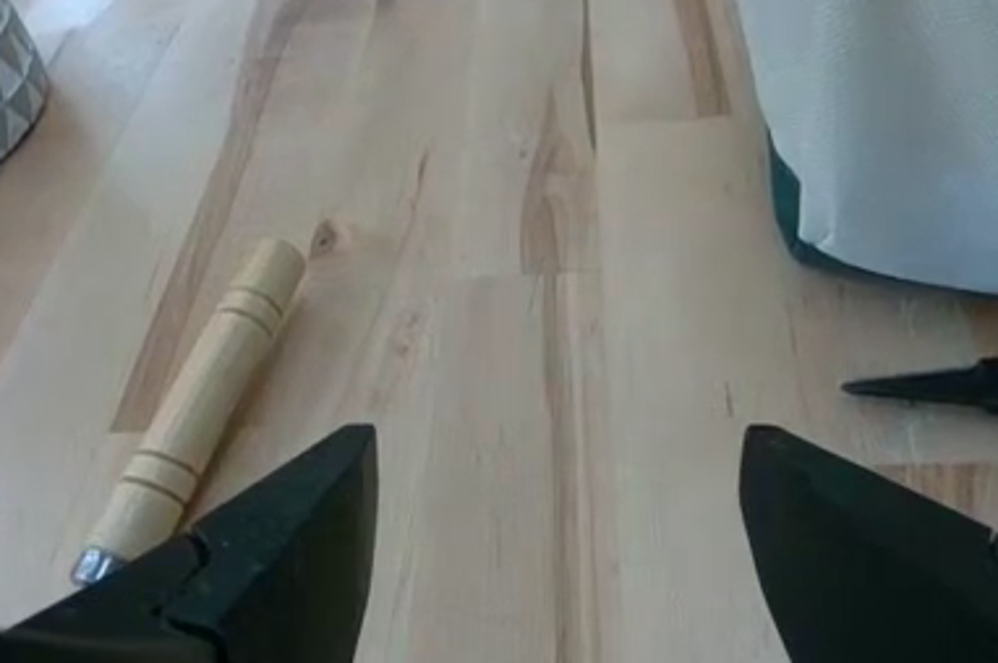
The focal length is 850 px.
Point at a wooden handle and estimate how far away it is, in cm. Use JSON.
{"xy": [150, 499], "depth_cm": 19.1}
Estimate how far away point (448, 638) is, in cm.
17.4
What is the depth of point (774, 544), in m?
0.096
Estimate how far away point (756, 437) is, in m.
0.104
